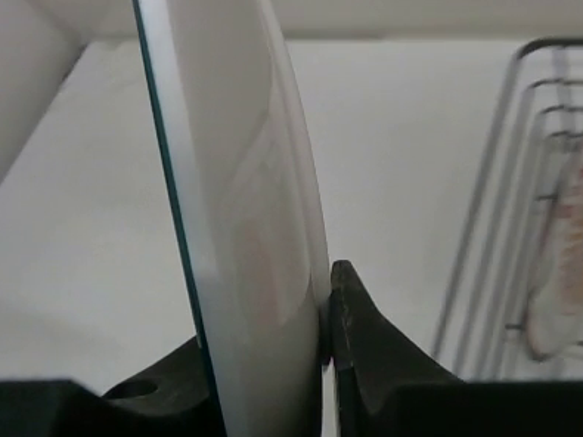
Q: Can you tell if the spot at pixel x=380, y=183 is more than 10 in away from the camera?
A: Yep
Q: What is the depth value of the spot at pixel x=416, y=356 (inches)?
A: Approximately 3.4 in.
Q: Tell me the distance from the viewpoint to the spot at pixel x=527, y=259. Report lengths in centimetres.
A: Roughly 45.3 cm.
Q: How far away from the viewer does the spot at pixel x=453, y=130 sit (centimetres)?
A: About 53.7 cm.
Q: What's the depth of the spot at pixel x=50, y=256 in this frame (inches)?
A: Its depth is about 27.4 in.
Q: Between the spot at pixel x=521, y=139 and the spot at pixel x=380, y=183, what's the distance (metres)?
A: About 0.133 m apart.
